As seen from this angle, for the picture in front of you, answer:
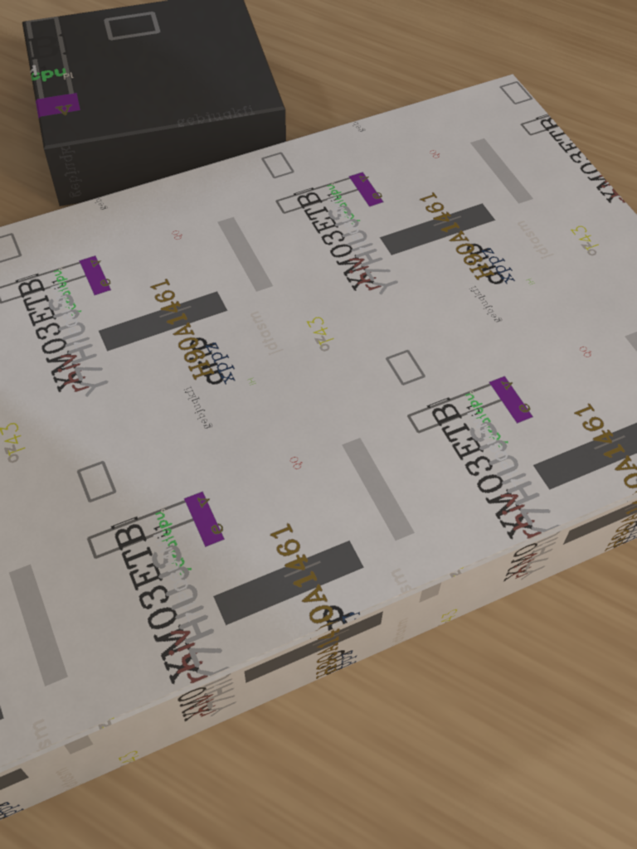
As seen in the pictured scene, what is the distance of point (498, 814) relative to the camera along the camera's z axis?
0.25 metres

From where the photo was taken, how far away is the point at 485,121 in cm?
34.1

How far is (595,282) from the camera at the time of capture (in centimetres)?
30.1

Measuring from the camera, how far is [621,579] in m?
0.28

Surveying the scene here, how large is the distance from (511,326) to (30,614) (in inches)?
6.07

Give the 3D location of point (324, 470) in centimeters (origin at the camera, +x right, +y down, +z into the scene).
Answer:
(0.2, 1.2, 26.3)

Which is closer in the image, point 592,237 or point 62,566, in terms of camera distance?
point 62,566

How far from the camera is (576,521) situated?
0.843 ft

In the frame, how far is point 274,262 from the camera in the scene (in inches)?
11.96

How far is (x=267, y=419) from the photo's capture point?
0.27 meters

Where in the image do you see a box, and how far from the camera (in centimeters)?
[149,93], 35.3 centimeters

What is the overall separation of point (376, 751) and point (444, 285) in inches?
5.29

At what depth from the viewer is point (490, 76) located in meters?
0.40

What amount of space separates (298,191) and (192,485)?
112 mm

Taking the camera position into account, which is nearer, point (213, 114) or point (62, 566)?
point (62, 566)

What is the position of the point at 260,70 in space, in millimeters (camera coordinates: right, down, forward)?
(-21, -128, 361)

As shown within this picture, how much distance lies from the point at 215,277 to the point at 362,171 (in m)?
0.07

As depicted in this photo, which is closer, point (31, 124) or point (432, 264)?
point (432, 264)
